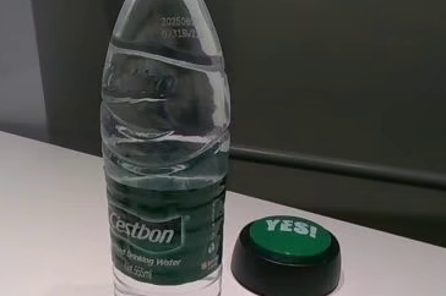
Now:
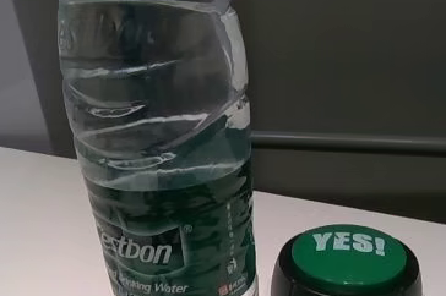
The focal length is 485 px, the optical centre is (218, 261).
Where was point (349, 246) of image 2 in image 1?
[291, 229]
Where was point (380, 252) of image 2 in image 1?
[313, 235]
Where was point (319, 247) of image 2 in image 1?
[270, 228]
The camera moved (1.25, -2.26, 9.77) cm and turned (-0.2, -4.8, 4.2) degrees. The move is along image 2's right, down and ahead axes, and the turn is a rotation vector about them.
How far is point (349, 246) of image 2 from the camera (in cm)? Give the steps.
Same point in image 1: (291, 229)
Lens distortion: small
With the camera's turn undone = (291, 229) rotated by (0.2, 4.8, -4.2) degrees = (331, 220)
Disparity in y = 220 - 246 = -26 px
Pixels from centre = 220 - 261 = -41 px
Depth = (focal length · move down - pixels from centre · move ahead) / disparity = (485 · (-2.26) - (-41) · 9.77) / (-26) = (-1096.1 - (-400.57)) / (-26) = -695.53 / (-26) = 26.8 cm
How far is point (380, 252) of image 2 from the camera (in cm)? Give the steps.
Same point in image 1: (313, 235)
Lens distortion: small
With the camera's turn undone = (313, 235) rotated by (0.2, 4.8, -4.2) degrees = (354, 224)
Disparity in y = 224 - 252 = -28 px
Pixels from centre = 224 - 261 = -37 px
Depth = (focal length · move down - pixels from centre · move ahead) / disparity = (485 · (-2.26) - (-37) · 9.77) / (-28) = (-1096.1 - (-361.49)) / (-28) = -734.61 / (-28) = 26.2 cm
